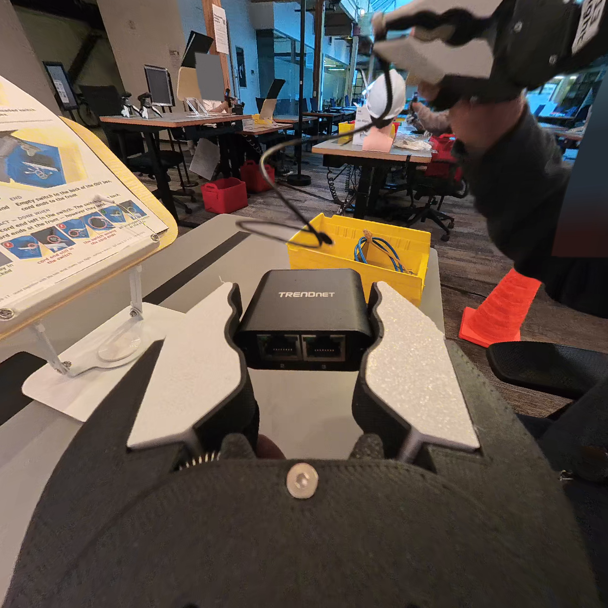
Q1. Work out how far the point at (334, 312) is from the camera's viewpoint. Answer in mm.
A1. 100 mm

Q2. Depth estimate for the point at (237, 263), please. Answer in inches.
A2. 26.7 in

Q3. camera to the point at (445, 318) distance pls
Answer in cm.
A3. 158.9 cm

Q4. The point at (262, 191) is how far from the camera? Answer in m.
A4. 3.499 m

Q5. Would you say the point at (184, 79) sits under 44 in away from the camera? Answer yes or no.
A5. no

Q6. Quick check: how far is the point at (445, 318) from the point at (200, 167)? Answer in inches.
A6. 134.6 in

